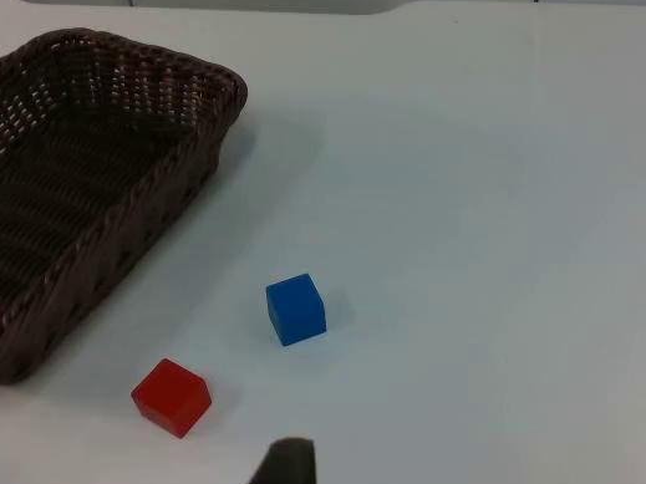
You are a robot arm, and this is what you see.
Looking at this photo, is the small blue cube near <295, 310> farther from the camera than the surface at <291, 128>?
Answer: no
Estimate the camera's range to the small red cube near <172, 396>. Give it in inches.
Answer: 16.6 inches.
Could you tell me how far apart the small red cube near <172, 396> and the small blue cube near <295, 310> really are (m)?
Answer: Roughly 0.087 metres.
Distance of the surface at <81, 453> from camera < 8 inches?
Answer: no
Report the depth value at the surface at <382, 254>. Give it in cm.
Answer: Somewhere near 52.1 centimetres.
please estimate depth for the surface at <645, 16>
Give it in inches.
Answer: The depth is 27.6 inches.
